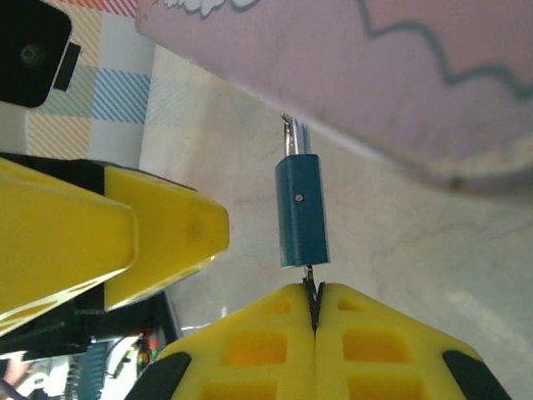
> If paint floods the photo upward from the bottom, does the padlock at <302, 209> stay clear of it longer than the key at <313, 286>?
Yes
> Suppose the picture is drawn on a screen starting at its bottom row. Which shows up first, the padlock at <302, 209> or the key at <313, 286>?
The key
